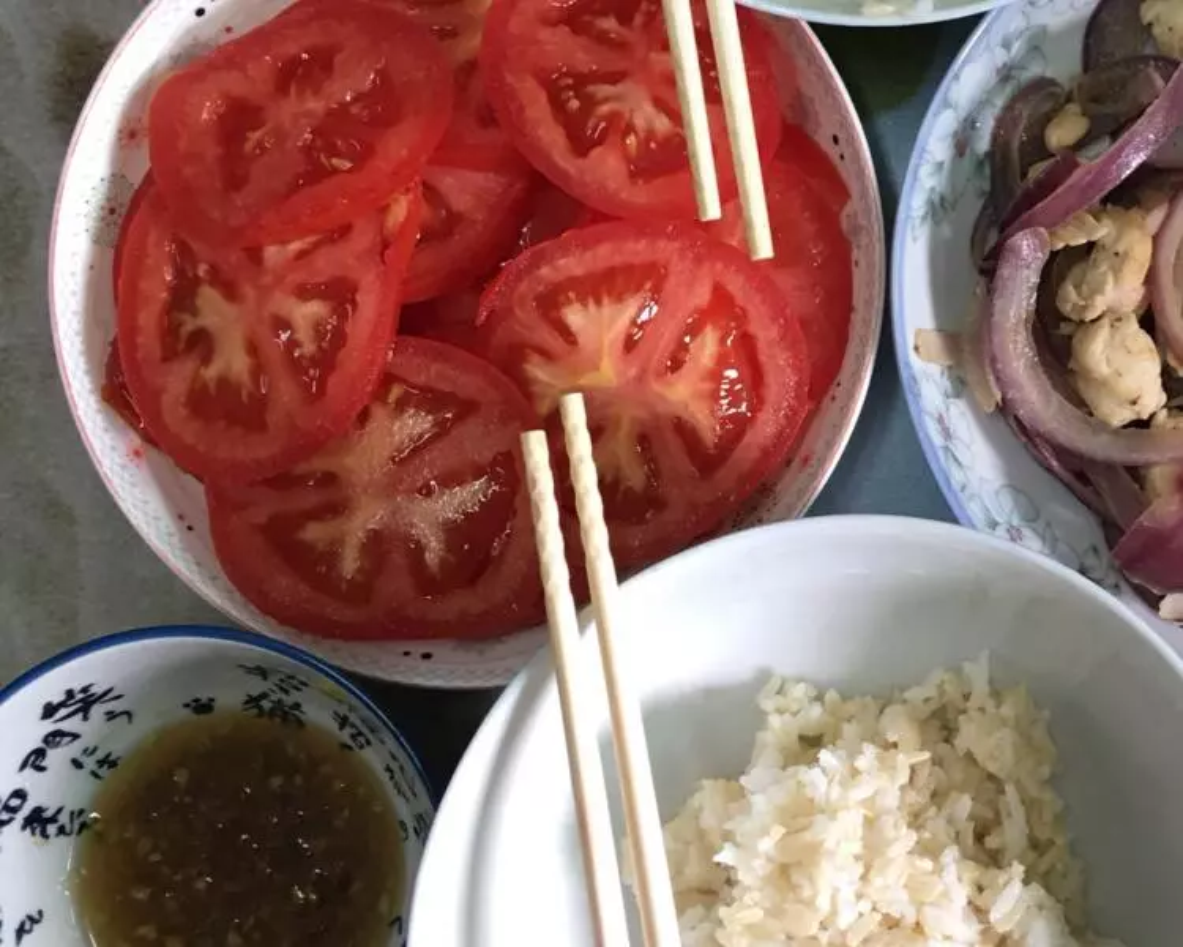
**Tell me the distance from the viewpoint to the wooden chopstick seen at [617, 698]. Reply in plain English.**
Close to 0.432 m.

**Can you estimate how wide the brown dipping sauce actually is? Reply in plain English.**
0.081 m or so.

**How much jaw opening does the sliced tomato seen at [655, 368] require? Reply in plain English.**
Approximately 0.076 m.

